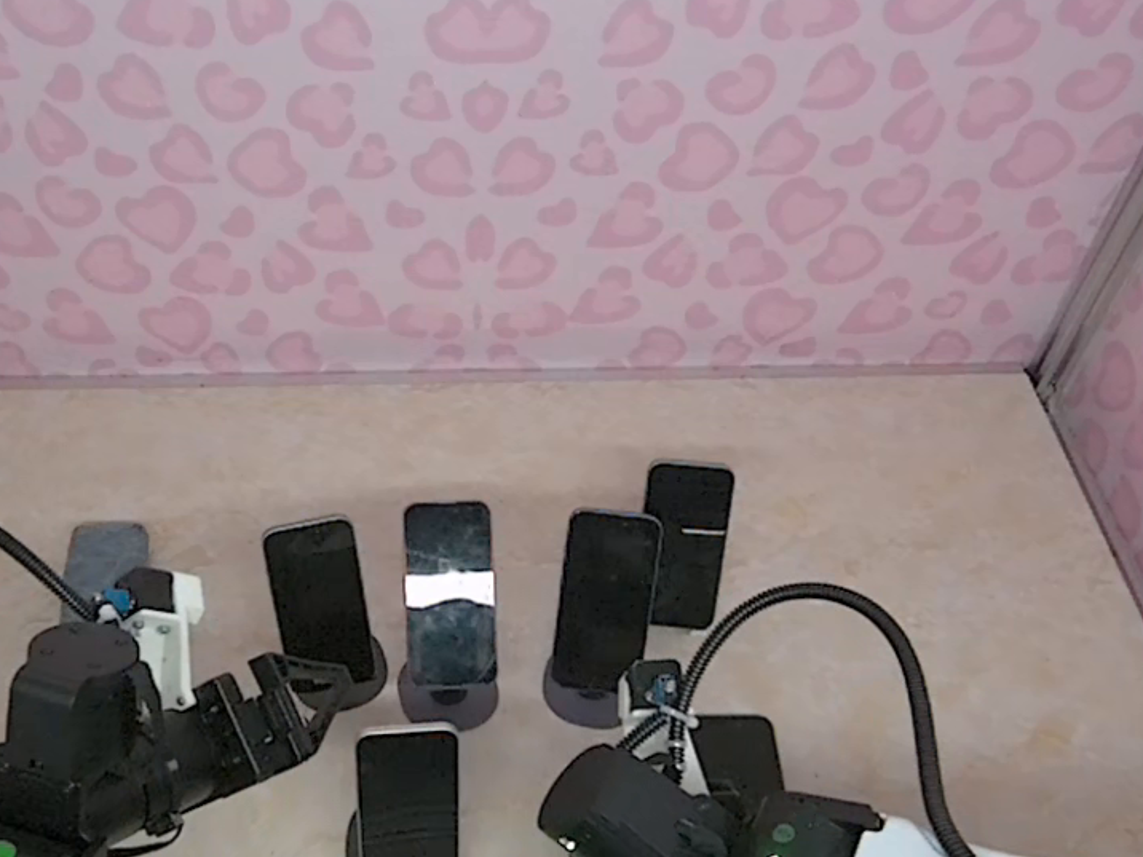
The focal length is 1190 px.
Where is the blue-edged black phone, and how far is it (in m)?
(605, 616), 0.916 m
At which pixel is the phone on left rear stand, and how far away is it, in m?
(318, 575), 0.913 m
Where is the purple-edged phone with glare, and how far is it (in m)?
(450, 583), 0.942 m
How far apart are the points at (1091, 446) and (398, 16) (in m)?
0.823
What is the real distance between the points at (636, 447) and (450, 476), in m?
0.187
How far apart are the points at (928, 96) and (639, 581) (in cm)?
50.3
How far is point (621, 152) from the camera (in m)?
1.071
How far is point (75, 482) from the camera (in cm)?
114.9
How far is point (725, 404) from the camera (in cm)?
122.0
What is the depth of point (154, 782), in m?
0.659
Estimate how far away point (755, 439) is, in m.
1.182
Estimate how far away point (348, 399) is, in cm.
121.8
